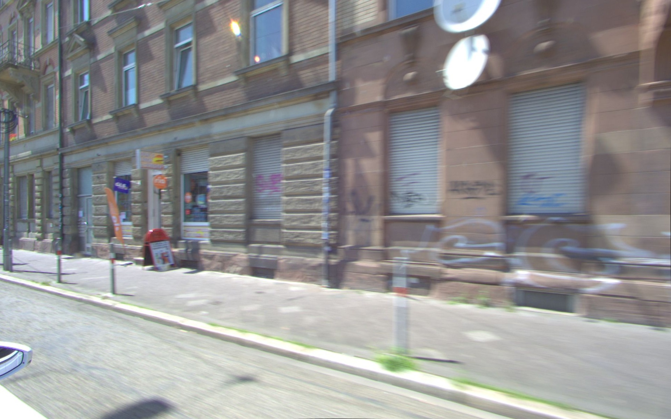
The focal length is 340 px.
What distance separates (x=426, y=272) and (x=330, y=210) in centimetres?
230

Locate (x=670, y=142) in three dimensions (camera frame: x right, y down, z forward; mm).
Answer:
(4358, -913, 4468)

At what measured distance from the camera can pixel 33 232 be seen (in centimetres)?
1575

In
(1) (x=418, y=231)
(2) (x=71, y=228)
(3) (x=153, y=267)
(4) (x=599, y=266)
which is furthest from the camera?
(2) (x=71, y=228)

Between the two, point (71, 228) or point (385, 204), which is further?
point (71, 228)

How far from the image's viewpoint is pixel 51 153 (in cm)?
1435

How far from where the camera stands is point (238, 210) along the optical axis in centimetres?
854

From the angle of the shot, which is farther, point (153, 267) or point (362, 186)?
point (153, 267)

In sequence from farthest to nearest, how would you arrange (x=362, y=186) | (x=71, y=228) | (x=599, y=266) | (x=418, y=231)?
(x=71, y=228) → (x=362, y=186) → (x=418, y=231) → (x=599, y=266)

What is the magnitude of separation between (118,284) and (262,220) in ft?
11.2

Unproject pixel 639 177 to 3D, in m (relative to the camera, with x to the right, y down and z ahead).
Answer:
(4.09, -0.50, 4.63)

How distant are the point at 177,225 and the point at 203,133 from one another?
8.96ft

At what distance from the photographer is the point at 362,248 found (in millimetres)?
6751

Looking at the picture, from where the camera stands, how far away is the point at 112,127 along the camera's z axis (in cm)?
1195

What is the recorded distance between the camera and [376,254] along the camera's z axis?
21.5 ft

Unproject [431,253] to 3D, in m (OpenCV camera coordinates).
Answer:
(1.70, 0.64, 6.07)

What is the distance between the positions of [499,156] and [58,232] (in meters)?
16.8

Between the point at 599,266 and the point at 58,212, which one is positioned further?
the point at 58,212

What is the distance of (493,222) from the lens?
556 cm

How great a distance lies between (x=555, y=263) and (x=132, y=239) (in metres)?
11.6

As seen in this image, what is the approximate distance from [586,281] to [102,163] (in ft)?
46.4

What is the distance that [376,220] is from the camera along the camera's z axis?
6.61 m

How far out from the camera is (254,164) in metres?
8.59
